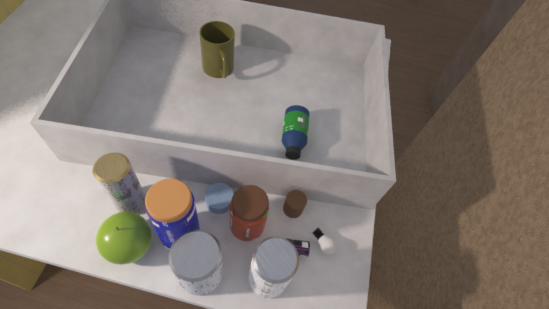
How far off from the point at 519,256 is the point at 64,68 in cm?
86.9

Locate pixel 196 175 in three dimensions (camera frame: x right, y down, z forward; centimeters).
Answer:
(-14.4, 3.8, 64.9)

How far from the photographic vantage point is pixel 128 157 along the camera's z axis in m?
0.623

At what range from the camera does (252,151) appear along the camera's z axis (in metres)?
0.721

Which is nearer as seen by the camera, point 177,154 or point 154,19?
point 177,154

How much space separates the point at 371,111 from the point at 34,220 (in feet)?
2.202

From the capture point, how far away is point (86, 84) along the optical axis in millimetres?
700

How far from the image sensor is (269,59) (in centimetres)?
86.4

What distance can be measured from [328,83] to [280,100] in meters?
0.131

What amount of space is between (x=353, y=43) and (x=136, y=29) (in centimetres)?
52.9

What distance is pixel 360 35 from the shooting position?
32.16 inches

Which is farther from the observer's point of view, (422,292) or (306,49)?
(422,292)

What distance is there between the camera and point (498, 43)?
0.879m

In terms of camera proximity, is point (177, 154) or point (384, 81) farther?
point (384, 81)

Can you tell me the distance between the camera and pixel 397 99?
188.4cm

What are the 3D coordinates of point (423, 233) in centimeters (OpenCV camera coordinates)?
(42.7, 22.6, 101.1)

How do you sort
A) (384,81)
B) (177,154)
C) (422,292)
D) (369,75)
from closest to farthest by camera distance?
(177,154), (384,81), (369,75), (422,292)

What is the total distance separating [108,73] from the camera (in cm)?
78.2

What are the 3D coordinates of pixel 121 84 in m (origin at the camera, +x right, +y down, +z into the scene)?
(-0.336, -0.153, 0.772)

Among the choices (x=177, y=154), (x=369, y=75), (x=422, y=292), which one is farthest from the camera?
(x=422, y=292)

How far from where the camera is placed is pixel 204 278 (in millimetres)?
483

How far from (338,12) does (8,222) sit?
2.086m

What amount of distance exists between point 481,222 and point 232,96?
602mm
